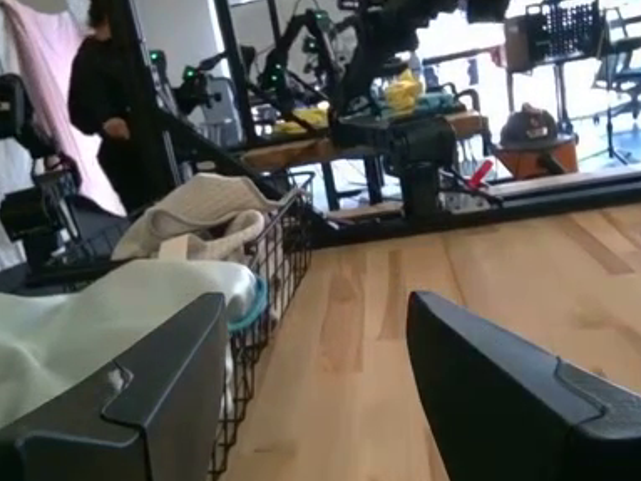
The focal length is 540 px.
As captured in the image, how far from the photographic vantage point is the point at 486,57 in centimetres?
420.1

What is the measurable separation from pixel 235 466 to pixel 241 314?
143mm

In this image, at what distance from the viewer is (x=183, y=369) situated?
0.070 meters

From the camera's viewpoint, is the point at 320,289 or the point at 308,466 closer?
the point at 308,466

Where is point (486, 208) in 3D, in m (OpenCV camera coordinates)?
(0.224, -0.044, 0.760)

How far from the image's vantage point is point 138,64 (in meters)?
0.724

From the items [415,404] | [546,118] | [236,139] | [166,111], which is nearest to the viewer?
[415,404]

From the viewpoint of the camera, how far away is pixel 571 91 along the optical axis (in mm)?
4223

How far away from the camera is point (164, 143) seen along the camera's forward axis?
2.488 feet

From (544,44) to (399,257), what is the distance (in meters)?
3.841

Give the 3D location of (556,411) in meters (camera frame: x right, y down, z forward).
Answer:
(0.027, 0.020, 0.065)

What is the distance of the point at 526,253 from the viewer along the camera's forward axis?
0.641 m

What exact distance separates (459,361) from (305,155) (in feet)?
5.960

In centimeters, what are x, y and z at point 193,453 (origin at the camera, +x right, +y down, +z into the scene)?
(-1.8, 3.0, 7.8)

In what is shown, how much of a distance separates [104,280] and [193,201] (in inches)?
7.86

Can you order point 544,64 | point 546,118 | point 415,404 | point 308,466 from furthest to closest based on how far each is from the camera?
point 544,64 > point 546,118 > point 415,404 > point 308,466

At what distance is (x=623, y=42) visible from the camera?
415.0 cm

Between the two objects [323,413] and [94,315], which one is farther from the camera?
[323,413]

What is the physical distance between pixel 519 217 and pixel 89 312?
60.7 centimetres

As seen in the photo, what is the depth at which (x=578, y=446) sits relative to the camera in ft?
0.200

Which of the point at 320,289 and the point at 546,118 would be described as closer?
the point at 320,289

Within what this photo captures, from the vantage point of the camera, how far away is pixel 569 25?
3.878 m

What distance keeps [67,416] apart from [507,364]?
0.186ft
